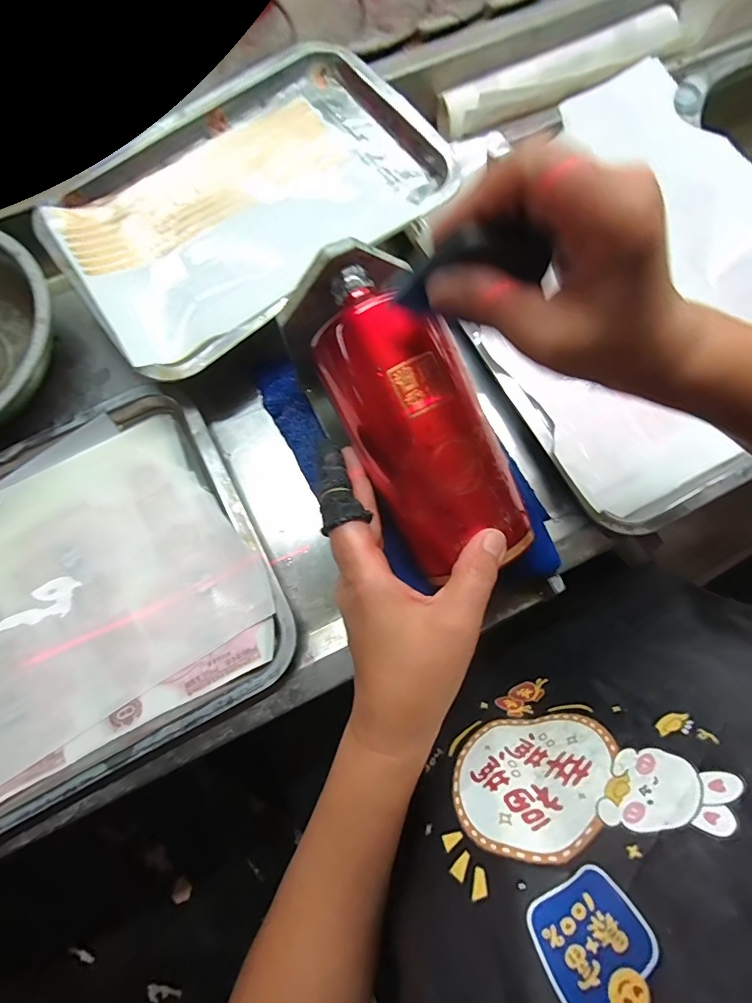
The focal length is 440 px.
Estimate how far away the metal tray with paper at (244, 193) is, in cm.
35.4
